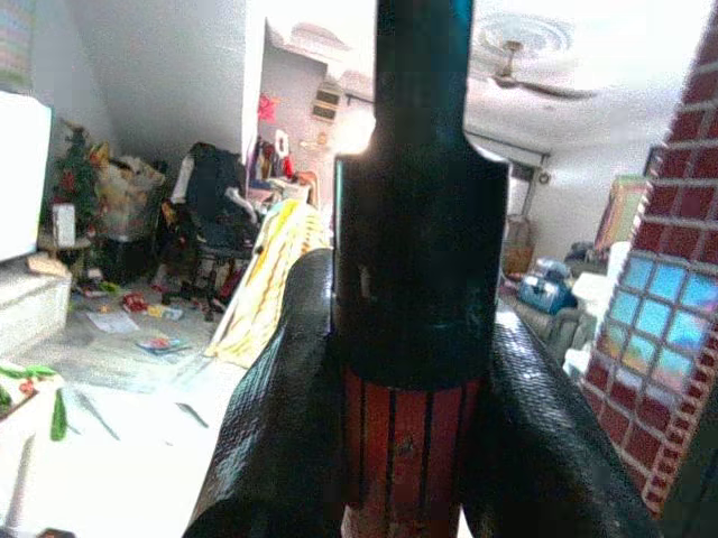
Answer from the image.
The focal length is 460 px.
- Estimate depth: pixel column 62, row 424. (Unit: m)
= 1.095
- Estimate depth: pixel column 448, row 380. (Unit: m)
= 0.059
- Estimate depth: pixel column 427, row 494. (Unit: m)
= 0.067
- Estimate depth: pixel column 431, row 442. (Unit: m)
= 0.063
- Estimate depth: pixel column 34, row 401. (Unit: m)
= 0.958
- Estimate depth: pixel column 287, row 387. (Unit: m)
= 0.058
